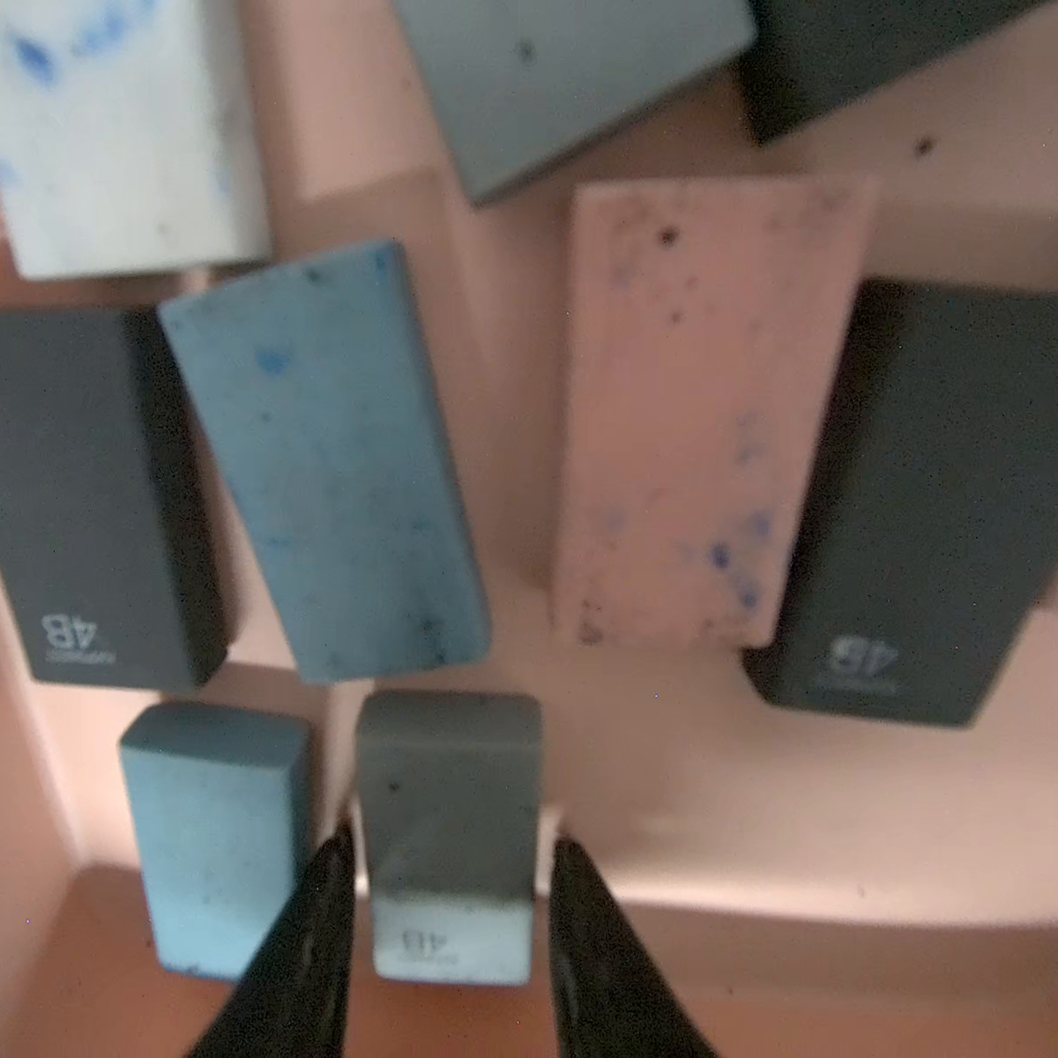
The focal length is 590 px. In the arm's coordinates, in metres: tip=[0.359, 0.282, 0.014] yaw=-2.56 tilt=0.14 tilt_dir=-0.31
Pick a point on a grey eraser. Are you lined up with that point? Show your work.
Grey eraser: pixel (449, 825)
Going straight down, the gripper lands at: (464, 868)
Gap right in the image ≈ -0.002 m
Gap up in the image ≈ 0.017 m
Image right, in the arm's axes = (cos(yaw), sin(yaw)) = (cos(-2.56), sin(-2.56)) = (-0.836, -0.549)
Image up, in the arm's axes = (-sin(yaw), cos(yaw)) = (0.549, -0.836)
Move = gap right × image right + gap up × image up = -0.002 × (-0.836, -0.549) + 0.017 × (0.549, -0.836) = (0.011, -0.013) m
Target = tip + move = (0.359, 0.282) + (0.011, -0.013) = (0.370, 0.269) m
Distance to move = √(0.011² + (-0.013)²) = 0.017 m
Lined up (within 0.02 m)? 0.017 < 0.02, so yes
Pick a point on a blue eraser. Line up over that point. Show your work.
Blue eraser: pixel (215, 843)
Going straight down, the gripper lands at: (464, 868)
Gap right in the image ≈ -0.036 m
Gap up in the image ≈ 0.011 m
Image right, in the arm's axes = (cos(yaw), sin(yaw)) = (cos(-2.56), sin(-2.56)) = (-0.836, -0.549)
Image up, in the arm's axes = (-sin(yaw), cos(yaw)) = (0.549, -0.836)
Move = gap right × image right + gap up × image up = -0.036 × (-0.836, -0.549) + 0.011 × (0.549, -0.836) = (0.036, 0.011) m
Target = tip + move = (0.359, 0.282) + (0.036, 0.011) = (0.395, 0.293) m
Distance to move = √(0.036² + 0.011²) = 0.038 m
Lined up before the move (within 0.02 m)? 0.038 ≥ 0.02, so no
